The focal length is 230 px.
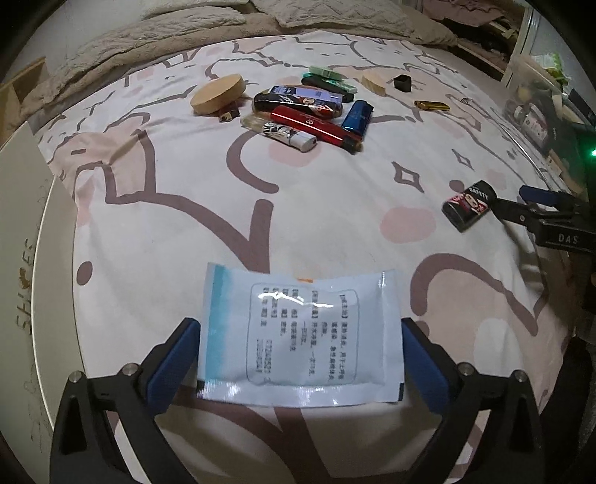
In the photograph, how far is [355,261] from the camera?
0.125 meters

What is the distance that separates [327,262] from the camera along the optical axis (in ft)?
0.410

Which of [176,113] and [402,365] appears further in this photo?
[176,113]

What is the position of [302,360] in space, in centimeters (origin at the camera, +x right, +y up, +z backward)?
(0.3, -4.8, -9.6)

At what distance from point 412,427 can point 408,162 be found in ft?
0.637

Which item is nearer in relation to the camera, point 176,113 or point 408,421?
point 408,421

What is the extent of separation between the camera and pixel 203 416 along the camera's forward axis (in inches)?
3.33

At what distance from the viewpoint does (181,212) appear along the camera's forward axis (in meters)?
0.141

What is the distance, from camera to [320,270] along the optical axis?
12.3cm

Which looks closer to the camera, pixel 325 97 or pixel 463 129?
pixel 325 97

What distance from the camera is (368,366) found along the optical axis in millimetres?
93

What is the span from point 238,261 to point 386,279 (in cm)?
8.0

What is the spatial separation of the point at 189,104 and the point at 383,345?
1.029 feet

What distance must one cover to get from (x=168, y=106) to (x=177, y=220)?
218 mm

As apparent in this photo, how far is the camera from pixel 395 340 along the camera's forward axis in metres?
0.096

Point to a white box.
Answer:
(22, 260)

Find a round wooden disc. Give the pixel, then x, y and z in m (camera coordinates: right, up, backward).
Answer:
(218,93), at (-0.081, 0.171, -0.187)

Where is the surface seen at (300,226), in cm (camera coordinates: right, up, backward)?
(0.3, 1.7, -13.6)

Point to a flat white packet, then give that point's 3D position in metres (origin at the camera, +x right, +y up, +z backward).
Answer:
[294, 298], at (-0.001, -0.020, -0.107)

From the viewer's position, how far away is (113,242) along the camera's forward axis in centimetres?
12.8
